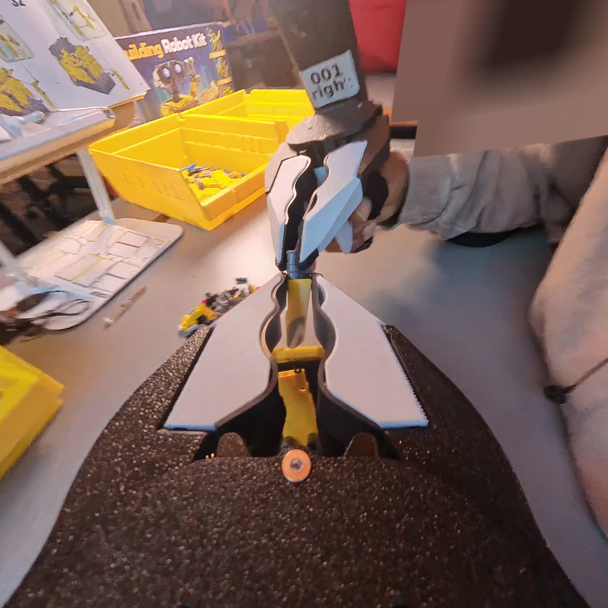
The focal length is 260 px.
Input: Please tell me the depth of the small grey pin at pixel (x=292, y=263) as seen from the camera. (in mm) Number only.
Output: 141
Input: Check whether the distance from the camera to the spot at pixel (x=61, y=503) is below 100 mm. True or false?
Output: False.
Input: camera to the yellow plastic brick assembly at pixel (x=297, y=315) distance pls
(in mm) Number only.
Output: 142
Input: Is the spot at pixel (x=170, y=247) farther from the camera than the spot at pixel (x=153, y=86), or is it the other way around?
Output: spot at pixel (x=153, y=86)
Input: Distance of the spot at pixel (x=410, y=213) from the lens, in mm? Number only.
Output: 275
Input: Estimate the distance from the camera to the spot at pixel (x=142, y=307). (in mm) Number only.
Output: 318
